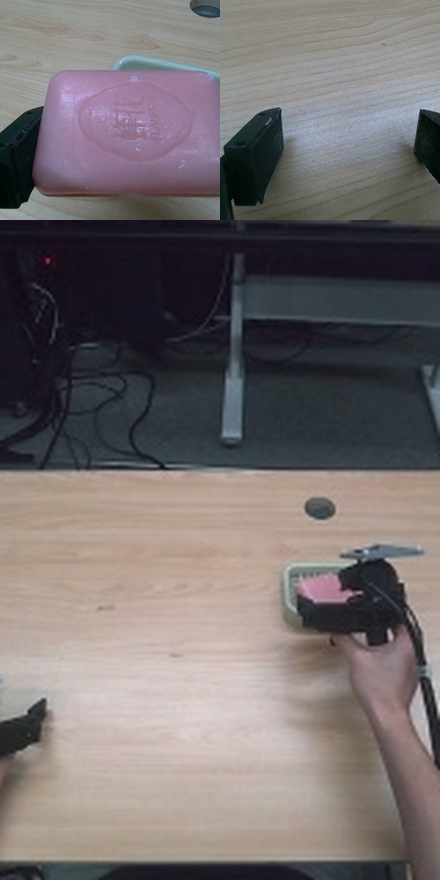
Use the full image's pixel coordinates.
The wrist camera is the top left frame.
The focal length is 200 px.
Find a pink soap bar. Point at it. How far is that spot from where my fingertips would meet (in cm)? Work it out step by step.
Where the fingertips would meet: at (130, 121), depth ~ 11.2 cm
Pink soap bar: at (137, 131), depth ~ 7.2 cm
Forward = object depth - fingertip depth = 7.2 - 11.2 = -4.0 cm
Right of the fingertips ~ -0.1 cm
Down from the fingertips ~ 0.1 cm
Distance = sqrt(forward**2 + right**2 + down**2) = sqrt((-4.0)**2 + (-0.1)**2 + 0.1**2) = 4.0 cm
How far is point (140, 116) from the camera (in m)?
0.075
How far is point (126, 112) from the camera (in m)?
0.076
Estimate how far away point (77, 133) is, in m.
0.073
